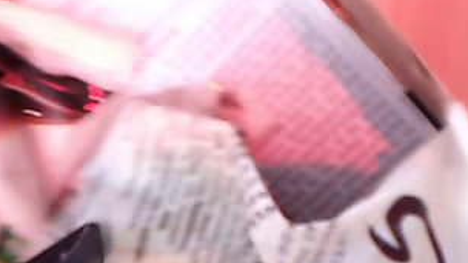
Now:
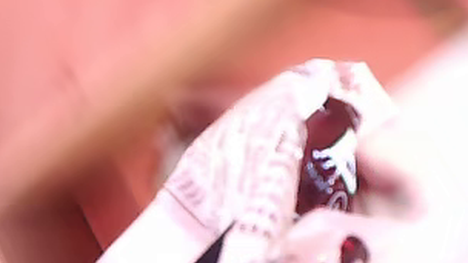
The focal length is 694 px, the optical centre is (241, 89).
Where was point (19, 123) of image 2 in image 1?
out of view
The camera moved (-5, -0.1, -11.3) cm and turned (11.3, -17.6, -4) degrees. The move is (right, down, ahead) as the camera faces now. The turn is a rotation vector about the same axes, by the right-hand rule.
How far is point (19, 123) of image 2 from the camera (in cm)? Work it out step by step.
Match in image 1: out of view, so can't triangulate
Depth ≈ 36.5 cm
